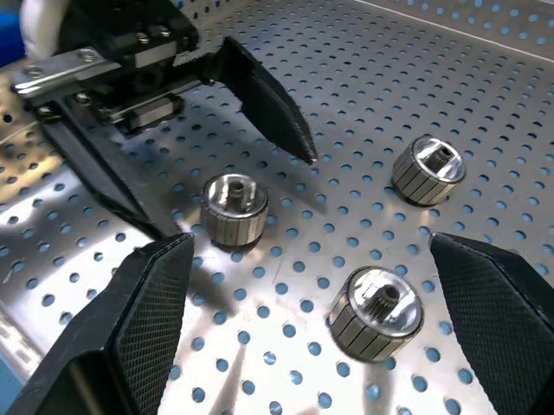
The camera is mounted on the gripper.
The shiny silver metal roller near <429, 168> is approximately 39 mm in width.
